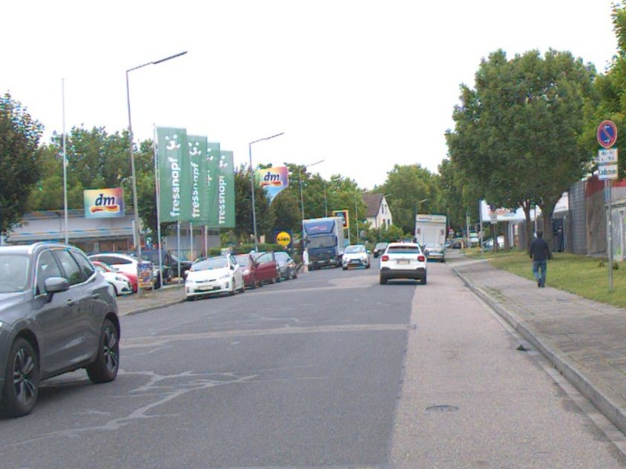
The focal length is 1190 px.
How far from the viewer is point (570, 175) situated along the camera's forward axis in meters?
58.7

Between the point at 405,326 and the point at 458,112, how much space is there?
1573 inches

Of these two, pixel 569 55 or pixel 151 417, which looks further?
pixel 569 55

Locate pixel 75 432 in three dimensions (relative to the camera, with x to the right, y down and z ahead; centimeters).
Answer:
(-202, 162, 1050)

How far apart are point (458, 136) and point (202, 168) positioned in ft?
41.9

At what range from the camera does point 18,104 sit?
42032 millimetres

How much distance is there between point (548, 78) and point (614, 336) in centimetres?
4357

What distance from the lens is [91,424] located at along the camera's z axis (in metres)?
10.7

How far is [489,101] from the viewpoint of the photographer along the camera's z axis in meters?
58.9

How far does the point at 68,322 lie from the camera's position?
505 inches

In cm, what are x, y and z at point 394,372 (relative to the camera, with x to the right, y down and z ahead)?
(97, 157, 1408)

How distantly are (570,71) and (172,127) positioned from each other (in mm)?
20389

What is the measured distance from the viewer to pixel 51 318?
490 inches

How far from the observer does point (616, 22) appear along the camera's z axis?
2792cm

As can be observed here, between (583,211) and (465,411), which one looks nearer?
(465,411)

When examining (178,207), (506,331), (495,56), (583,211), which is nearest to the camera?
(506,331)

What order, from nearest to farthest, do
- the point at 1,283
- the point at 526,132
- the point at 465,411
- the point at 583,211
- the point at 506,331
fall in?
the point at 465,411
the point at 1,283
the point at 506,331
the point at 526,132
the point at 583,211

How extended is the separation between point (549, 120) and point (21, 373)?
47457mm

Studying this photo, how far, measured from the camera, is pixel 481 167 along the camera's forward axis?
58549 mm

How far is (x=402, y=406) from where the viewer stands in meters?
11.1

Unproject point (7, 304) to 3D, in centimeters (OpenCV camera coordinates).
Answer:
(-293, 65, 1192)

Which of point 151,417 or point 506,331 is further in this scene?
point 506,331

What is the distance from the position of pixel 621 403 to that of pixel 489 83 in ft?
170
